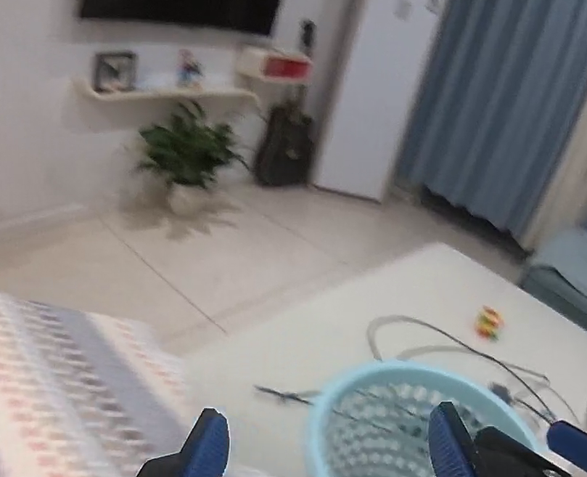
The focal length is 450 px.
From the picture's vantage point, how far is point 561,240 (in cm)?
179.5

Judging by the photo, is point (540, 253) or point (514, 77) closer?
point (540, 253)

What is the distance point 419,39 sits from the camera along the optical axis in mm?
2335

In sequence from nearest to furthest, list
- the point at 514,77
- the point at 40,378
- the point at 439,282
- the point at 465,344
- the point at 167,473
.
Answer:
the point at 167,473
the point at 40,378
the point at 465,344
the point at 439,282
the point at 514,77

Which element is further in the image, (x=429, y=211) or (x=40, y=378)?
(x=429, y=211)

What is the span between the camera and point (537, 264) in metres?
1.511

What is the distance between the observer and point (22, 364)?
0.260 meters

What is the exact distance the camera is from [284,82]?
2.288 meters

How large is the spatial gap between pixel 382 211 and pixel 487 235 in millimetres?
763

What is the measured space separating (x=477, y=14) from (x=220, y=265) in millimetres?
2161

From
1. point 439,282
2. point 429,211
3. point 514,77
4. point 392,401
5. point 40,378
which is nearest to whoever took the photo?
point 40,378

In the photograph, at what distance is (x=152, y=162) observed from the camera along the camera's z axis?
1.949 meters

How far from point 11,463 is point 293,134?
8.360 ft

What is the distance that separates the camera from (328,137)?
263.1 centimetres

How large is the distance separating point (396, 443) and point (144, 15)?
180.7 centimetres

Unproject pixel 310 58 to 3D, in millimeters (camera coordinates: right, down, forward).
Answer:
(80, -1073, 2504)

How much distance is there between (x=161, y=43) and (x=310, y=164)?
1.277 metres

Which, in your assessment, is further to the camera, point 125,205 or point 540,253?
point 125,205

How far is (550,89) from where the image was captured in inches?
87.30

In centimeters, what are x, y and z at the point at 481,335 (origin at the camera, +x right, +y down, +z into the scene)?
(47.7, 23.7, 104.5)

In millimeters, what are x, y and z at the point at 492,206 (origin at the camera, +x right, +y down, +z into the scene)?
(1224, -227, 2585)

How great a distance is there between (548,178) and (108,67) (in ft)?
7.802

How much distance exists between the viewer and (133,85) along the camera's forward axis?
5.980 feet
